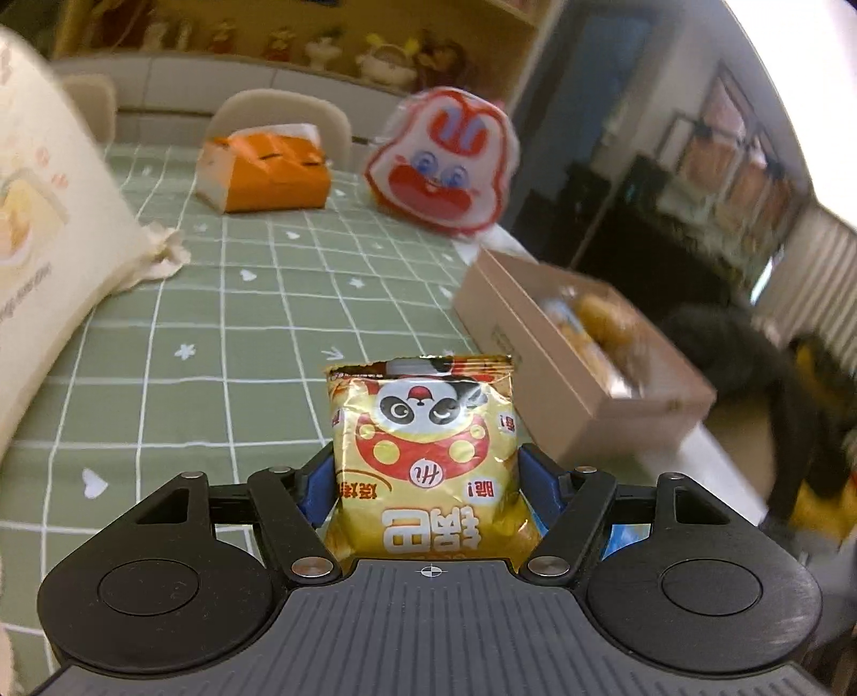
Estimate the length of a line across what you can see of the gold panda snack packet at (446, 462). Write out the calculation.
Physical span ~ 5.5 cm
Edges: (335, 462), (516, 462)
Span in pixels = 516 - 335 = 181 px
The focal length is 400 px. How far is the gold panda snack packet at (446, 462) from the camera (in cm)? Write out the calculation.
Depth = focal length * physical span / span in pixels = 400 * 5.5 / 181 = 12.2 cm
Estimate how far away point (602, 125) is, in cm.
218.6
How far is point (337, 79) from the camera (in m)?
1.066
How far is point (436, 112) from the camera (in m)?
0.489
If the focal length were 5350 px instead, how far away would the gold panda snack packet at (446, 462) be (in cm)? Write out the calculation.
Depth = focal length * physical span / span in pixels = 5350 * 5.5 / 181 = 162.6 cm
